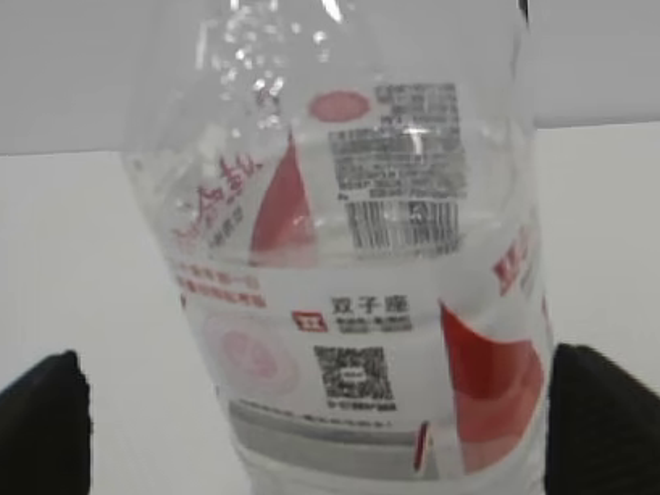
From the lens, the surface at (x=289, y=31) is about 418 mm away.
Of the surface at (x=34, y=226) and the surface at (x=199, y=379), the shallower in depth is the surface at (x=199, y=379).
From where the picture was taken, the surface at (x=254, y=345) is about 126 mm away.
